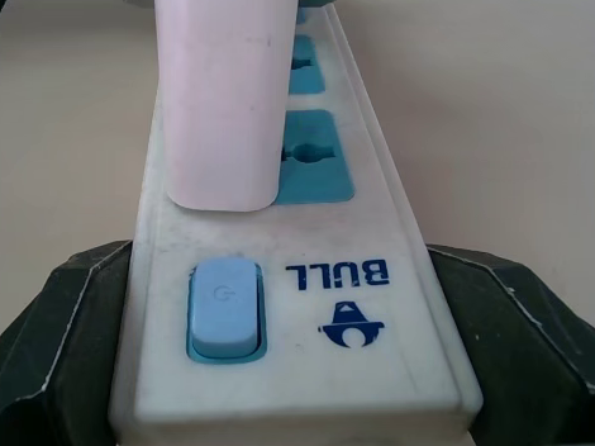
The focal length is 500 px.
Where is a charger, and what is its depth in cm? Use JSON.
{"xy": [223, 60], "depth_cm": 7.9}
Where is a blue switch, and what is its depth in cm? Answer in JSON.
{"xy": [225, 309], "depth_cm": 8.0}
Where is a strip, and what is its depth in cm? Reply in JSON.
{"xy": [284, 326], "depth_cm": 8.2}
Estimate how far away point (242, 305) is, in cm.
8.1
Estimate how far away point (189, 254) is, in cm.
9.1
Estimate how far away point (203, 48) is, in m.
0.078
